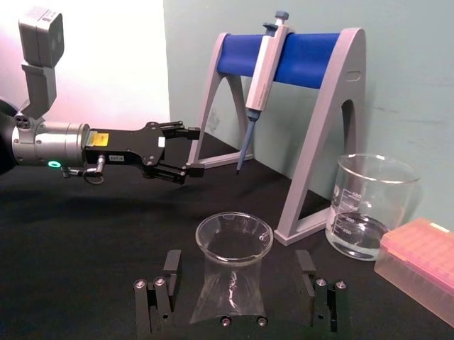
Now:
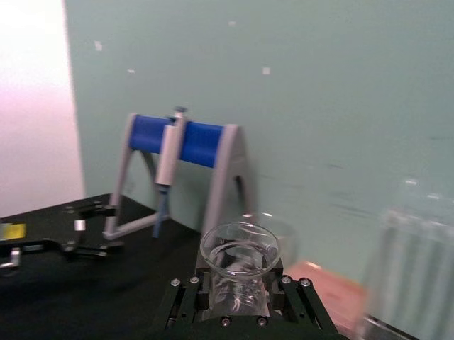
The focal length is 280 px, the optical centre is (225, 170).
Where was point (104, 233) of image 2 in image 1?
[185, 163]
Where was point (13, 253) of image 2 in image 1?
[99, 160]
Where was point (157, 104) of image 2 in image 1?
[251, 26]
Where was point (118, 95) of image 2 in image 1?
[208, 20]
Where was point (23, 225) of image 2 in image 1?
[109, 135]
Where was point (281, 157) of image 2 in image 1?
[413, 82]
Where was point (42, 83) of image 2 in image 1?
[136, 14]
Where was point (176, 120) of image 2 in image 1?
[276, 28]
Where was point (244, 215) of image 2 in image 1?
[348, 155]
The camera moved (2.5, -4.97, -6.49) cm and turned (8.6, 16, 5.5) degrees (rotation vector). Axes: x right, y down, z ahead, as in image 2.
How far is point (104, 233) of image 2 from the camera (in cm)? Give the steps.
Match in image 1: (185, 163)
Lens distortion: small
Corrected for the turn = (185, 163) rotated by (-8.6, -16, -5.5) degrees = (100, 215)
Shift in y = 215 - 233 = -18 px
Pixels from centre = 215 - 170 = 45 px
Depth = (focal length · move down - pixels from centre · move ahead) / shift = (280 · (-4.97) - 45 · (-6.49)) / (-18) = (-1391.6 - (-292.05)) / (-18) = -1099.55 / (-18) = 61.1 cm
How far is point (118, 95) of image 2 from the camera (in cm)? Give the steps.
Match in image 1: (208, 20)
Lens distortion: small
Corrected for the turn = (208, 20) rotated by (-8.6, -16, -5.5) degrees = (117, 69)
Shift in y = 69 - 95 = -26 px
Pixels from centre = 69 - 170 = -101 px
Depth = (focal length · move down - pixels from centre · move ahead) / shift = (280 · (-4.97) - (-101) · (-6.49)) / (-26) = (-1391.6 - 655.49) / (-26) = -2047.09 / (-26) = 78.7 cm
